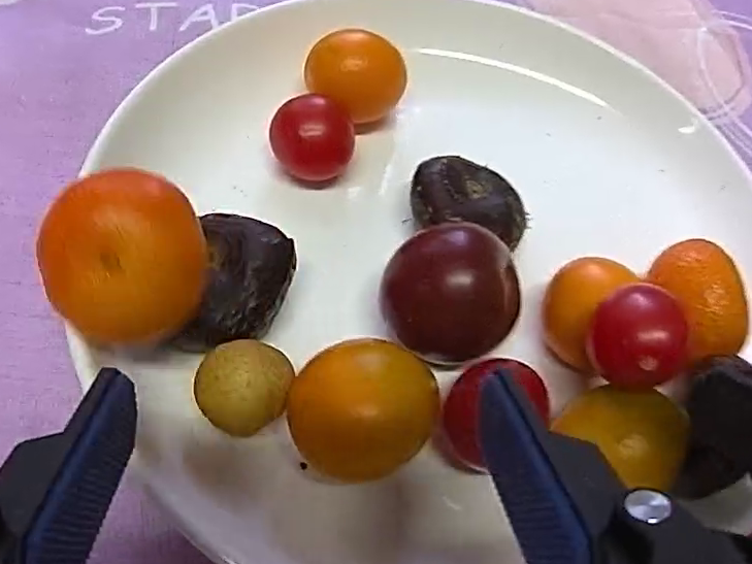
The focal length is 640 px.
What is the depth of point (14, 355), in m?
0.185
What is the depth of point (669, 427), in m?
0.143
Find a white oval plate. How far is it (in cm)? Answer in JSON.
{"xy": [615, 169], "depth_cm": 24.6}
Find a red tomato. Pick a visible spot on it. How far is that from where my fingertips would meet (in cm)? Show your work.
Where the fingertips would meet: pixel (304, 387), depth ≈ 13.1 cm
Red tomato: pixel (312, 132), depth ≈ 21.7 cm
Ahead = object depth − fingertip depth = 21.7 − 13.1 = 8.6 cm
Right of the fingertips ≈ 0.3 cm
Down from the fingertips ≈ -6.6 cm
Straight-line distance = √(ahead² + right² + down²) = √(8.6² + 0.3² + (-6.6)²) = 10.8 cm
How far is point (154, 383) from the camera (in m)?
0.170
